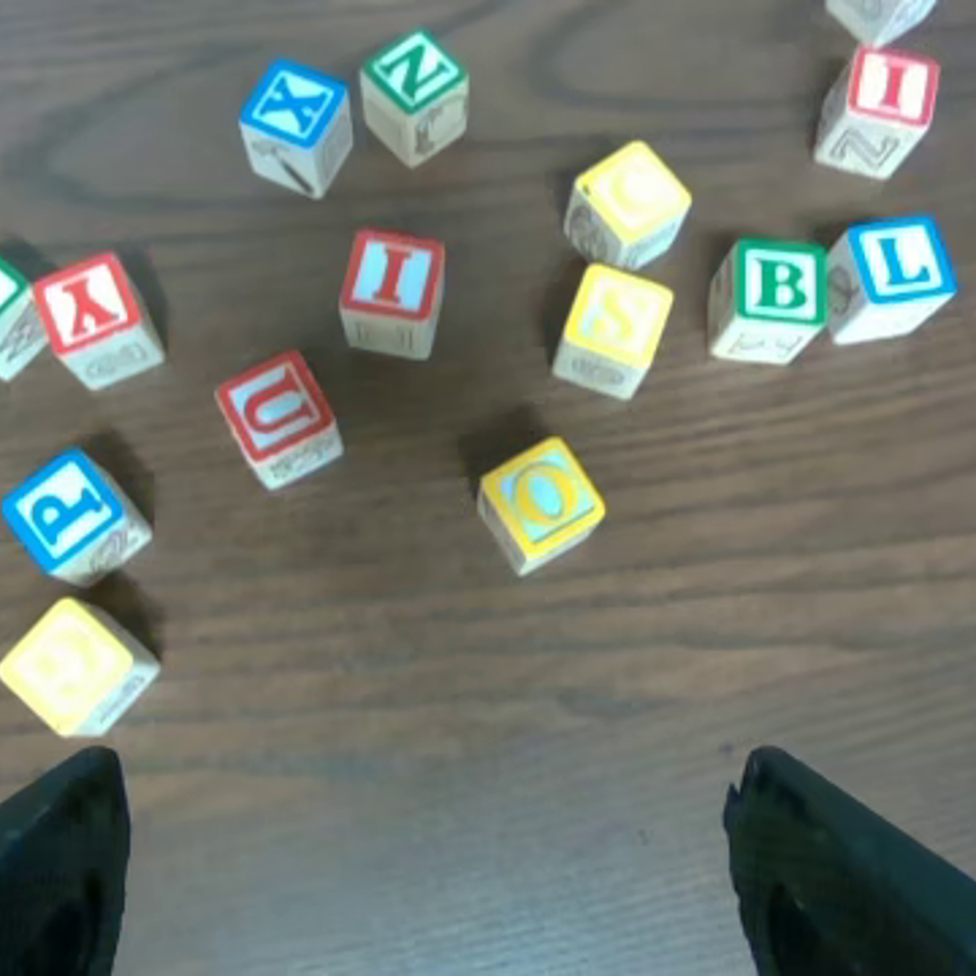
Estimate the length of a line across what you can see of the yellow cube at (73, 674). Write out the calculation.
Physical size ≈ 3.4 cm
Edges: (37, 714), (117, 626)
Apparent size = sqrt((117 - 37)^2 + (714 - 626)^2) = 119 px
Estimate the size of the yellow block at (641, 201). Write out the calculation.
Physical size ≈ 3.0 cm
Edges: (609, 157), (659, 225)
Apparent size = sqrt((659 - 609)^2 + (225 - 157)^2) = 84 px
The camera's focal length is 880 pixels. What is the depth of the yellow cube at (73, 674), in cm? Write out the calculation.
Distance from the camera = focal length * physical size / apparent size = 880 * 3.4 / 119 = 25.1 cm
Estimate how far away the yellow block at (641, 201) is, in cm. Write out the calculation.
Distance from the camera = focal length * physical size / apparent size = 880 * 3.0 / 84 = 31.4 cm
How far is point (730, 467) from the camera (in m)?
0.305
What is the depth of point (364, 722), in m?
0.283
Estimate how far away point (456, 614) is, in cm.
29.2
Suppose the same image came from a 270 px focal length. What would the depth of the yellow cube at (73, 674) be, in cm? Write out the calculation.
Distance from the camera = focal length * physical size / apparent size = 270 * 3.4 / 119 = 7.7 cm
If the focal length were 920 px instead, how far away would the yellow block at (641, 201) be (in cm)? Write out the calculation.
Distance from the camera = focal length * physical size / apparent size = 920 * 3.0 / 84 = 32.9 cm
